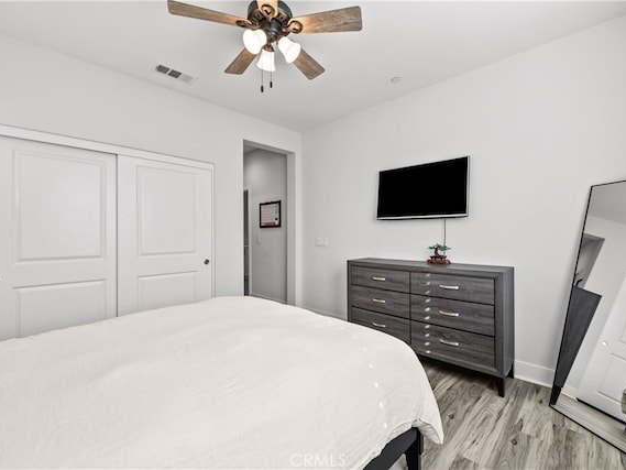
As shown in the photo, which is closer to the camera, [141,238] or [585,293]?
[585,293]

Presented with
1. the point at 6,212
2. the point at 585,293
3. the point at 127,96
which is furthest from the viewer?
the point at 127,96

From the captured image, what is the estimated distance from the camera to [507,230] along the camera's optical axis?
2472 millimetres

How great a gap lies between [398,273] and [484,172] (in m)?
1.20

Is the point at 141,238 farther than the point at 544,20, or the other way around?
the point at 141,238

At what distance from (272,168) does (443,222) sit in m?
3.00

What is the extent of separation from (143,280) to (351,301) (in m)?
2.09

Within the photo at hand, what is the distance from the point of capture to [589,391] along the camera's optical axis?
5.99 ft

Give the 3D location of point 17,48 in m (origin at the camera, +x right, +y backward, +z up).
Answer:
(-2.29, -2.37, 1.44)

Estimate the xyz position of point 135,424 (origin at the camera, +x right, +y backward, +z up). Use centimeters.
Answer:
(-45, -78, -49)

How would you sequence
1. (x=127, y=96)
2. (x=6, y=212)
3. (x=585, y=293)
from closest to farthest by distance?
(x=585, y=293) < (x=6, y=212) < (x=127, y=96)

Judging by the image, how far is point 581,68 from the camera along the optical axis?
2.15 metres

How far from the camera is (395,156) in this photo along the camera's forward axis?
129 inches

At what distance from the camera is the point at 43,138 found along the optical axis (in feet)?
8.14

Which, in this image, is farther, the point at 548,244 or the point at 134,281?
the point at 134,281

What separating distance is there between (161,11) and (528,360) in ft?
12.6

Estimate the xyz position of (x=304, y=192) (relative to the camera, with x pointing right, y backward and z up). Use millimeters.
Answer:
(-121, -4348, 630)

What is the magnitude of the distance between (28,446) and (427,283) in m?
2.43

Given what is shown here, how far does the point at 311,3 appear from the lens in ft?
6.36

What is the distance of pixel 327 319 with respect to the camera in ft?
5.47

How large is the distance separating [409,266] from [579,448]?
1502 mm

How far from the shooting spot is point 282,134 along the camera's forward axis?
4.14 m

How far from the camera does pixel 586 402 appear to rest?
1.82m
